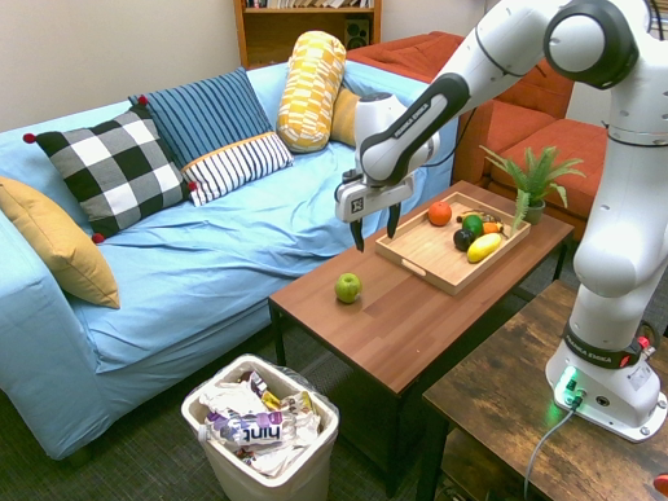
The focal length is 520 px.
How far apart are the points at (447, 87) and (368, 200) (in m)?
0.36
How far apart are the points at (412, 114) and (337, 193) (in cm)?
27.6
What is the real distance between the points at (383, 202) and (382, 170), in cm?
22.2
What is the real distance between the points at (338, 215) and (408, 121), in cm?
30.6
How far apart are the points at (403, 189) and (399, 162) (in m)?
0.26
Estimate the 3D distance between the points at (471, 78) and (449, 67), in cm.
4.0
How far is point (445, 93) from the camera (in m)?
0.82
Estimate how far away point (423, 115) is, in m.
0.85
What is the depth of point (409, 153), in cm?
89.4
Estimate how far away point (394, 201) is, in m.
1.16
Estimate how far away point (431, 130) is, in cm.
85.6
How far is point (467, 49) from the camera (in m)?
0.81
